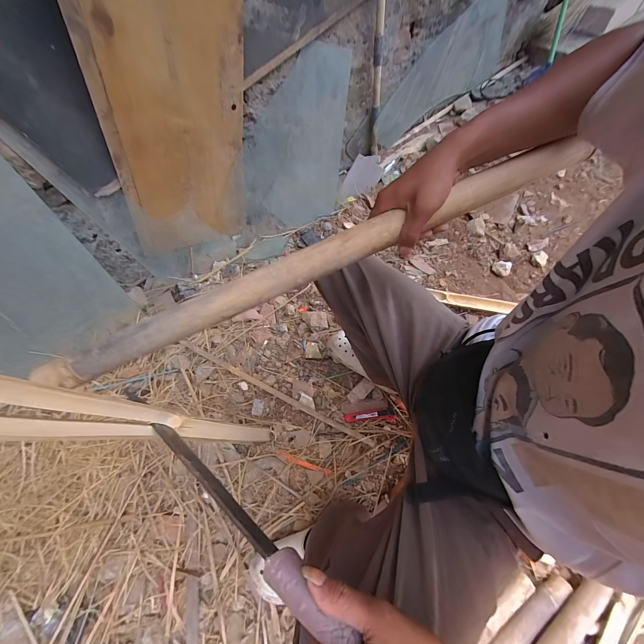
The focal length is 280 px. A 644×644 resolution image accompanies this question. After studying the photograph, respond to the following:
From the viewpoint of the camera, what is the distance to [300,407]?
0.806m

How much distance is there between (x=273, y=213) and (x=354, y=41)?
2.224 ft

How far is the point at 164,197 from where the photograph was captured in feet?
3.019

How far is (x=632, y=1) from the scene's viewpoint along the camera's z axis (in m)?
1.466

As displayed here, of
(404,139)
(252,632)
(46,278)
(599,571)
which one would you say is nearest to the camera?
(599,571)

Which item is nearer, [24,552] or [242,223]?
[24,552]

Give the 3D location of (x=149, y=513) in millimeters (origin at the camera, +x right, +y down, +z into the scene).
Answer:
(-431, 481, 697)

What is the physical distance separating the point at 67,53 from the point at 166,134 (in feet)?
0.759

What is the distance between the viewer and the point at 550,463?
0.288m

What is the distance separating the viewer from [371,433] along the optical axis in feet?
2.506

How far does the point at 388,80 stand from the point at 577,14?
1.072 metres

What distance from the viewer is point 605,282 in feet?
0.751

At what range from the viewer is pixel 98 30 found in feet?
2.001

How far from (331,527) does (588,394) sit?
500 mm

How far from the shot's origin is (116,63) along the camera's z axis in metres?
0.666

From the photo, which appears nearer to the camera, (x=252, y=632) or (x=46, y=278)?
(x=252, y=632)

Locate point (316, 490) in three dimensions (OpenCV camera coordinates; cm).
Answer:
(-1.4, 42.8, 70.7)

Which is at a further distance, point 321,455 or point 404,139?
point 404,139

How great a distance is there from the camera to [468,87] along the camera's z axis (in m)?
1.451

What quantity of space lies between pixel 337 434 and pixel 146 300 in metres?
0.872

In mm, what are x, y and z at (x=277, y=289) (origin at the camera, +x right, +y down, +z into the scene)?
(-55, -40, 339)

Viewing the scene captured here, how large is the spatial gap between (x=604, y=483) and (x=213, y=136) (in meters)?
1.152

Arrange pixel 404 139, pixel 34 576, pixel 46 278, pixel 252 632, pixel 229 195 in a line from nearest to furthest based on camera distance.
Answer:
pixel 252 632 < pixel 34 576 < pixel 46 278 < pixel 229 195 < pixel 404 139
